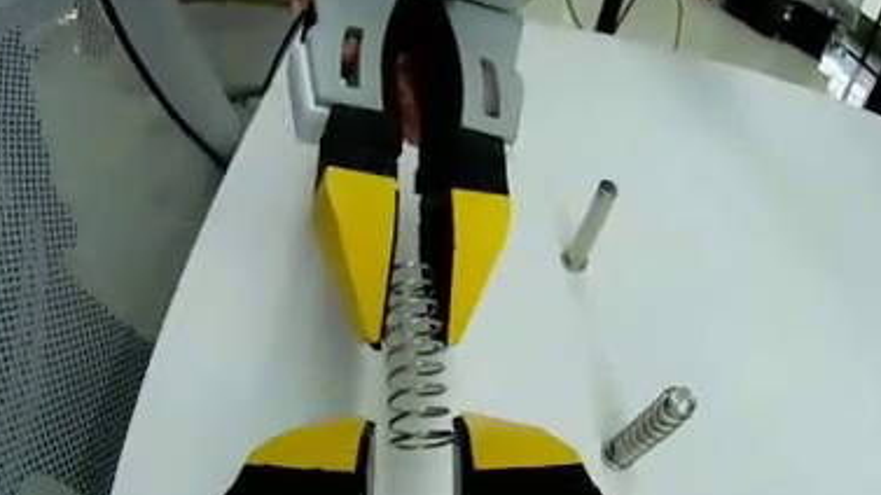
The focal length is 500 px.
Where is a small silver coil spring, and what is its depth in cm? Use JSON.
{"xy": [419, 423], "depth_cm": 12.2}
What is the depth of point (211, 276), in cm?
24.5
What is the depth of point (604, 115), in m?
0.41
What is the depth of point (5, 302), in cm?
16.2
